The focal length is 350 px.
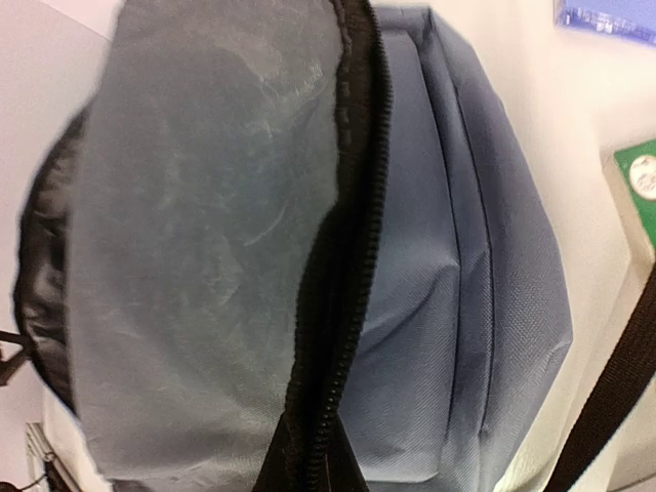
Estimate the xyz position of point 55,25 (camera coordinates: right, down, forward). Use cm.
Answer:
(-47.6, -39.8, 42.1)

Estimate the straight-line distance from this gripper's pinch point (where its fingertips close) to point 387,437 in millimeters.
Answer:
75

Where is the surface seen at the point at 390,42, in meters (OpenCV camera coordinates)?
(0.045, -0.133, 0.202)

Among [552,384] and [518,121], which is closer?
[552,384]

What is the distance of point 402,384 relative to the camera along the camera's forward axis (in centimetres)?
15.7

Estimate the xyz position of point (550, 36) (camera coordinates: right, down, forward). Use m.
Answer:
(0.157, -0.143, 0.176)

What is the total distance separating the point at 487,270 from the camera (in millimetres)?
159

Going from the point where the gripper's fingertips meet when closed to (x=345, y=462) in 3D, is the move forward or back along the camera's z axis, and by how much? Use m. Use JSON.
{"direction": "back", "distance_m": 0.028}

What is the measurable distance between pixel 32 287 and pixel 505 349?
395 millimetres

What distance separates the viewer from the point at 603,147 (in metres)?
0.153

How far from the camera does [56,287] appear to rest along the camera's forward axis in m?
0.270

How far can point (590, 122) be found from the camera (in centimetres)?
15.8

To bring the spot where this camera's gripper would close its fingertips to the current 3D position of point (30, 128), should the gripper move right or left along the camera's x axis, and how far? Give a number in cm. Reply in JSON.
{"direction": "left", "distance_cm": 49.4}

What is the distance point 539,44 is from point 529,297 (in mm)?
171

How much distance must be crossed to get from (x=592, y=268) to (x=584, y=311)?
0.077 ft

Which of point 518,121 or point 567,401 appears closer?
point 567,401

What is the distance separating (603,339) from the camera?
140 mm

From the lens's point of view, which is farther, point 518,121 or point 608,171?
point 518,121

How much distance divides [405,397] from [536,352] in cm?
6.5

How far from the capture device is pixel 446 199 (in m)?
0.174

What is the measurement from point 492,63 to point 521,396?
7.96 inches

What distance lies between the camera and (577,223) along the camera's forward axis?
0.516 feet

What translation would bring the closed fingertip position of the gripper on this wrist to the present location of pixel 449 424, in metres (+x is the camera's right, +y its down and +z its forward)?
(0.058, 0.032, 0.049)

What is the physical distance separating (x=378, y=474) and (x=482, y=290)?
0.343 feet

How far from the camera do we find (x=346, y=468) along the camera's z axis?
64 mm
